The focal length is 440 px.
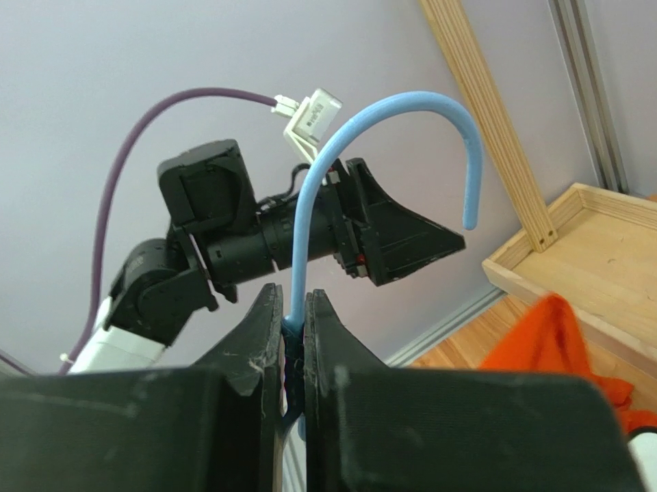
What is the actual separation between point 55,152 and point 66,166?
0.022 metres

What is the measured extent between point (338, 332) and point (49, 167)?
1.991 ft

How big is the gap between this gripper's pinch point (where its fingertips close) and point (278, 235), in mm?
213

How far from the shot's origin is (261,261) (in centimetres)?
36.1

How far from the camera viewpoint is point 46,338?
66.1cm

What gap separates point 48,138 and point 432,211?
0.600 meters

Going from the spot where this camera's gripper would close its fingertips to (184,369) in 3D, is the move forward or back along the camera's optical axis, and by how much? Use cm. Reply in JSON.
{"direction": "back", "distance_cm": 11.5}

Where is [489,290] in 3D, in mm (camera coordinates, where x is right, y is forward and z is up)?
(310, 875, -85)

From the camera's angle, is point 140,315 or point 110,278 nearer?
point 140,315

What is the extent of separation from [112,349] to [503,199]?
2.305 feet

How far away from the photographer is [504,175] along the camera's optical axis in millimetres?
739

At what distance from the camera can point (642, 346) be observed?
0.586 metres

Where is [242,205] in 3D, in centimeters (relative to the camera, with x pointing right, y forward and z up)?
(-6.8, 34.6, 3.2)

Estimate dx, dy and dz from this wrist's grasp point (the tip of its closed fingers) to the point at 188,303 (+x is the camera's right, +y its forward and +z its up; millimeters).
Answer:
(-101, 195, -29)

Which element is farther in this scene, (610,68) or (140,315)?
(610,68)

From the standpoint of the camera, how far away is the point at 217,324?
752mm

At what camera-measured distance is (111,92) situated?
0.549m

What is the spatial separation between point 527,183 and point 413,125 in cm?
22.4

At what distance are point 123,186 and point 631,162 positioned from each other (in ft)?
2.779

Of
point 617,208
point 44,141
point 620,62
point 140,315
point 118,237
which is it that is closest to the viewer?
point 140,315

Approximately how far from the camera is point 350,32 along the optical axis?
0.615 meters

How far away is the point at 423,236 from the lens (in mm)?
362

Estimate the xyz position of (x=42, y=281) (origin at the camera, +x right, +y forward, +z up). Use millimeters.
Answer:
(-423, 622, -52)

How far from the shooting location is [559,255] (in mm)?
810

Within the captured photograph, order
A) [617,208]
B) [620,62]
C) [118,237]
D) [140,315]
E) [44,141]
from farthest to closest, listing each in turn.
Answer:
[617,208] → [620,62] → [118,237] → [44,141] → [140,315]

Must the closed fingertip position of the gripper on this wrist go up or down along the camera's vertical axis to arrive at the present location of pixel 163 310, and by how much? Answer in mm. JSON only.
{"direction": "down", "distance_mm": 34}
